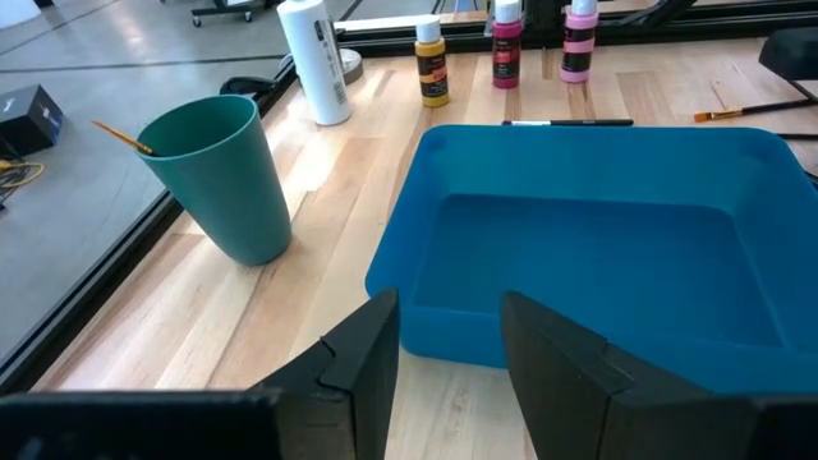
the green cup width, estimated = 7.6 centimetres
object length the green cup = 13.3 centimetres
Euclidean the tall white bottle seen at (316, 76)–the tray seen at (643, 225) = 36.5 centimetres
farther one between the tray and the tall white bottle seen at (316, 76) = the tall white bottle
